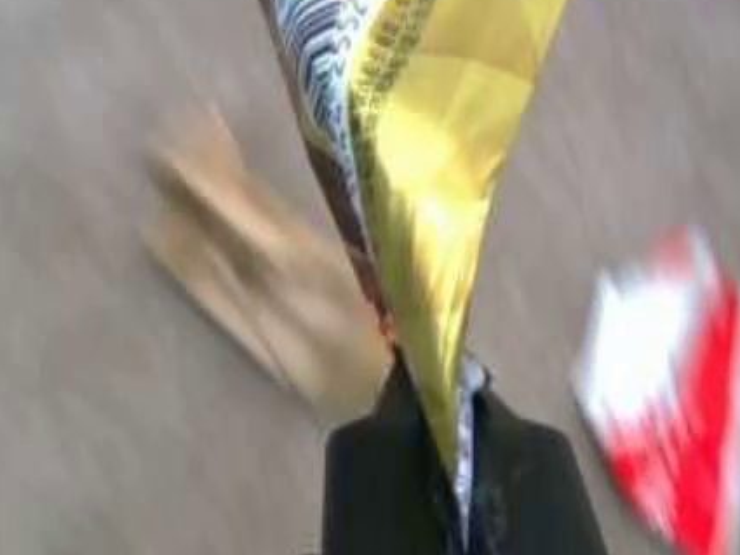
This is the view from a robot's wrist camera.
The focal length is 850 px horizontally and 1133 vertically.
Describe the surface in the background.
It is a plain greyish surface, blurred by motion.

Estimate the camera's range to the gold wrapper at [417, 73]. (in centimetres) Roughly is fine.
about 11 centimetres

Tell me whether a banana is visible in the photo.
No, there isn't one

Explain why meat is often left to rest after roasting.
Resting helps the meat keep its juices when it is sliced.

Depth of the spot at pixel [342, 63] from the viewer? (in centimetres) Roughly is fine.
about 11 centimetres

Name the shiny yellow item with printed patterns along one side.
A foil wrapper

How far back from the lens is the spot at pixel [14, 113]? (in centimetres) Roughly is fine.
about 60 centimetres

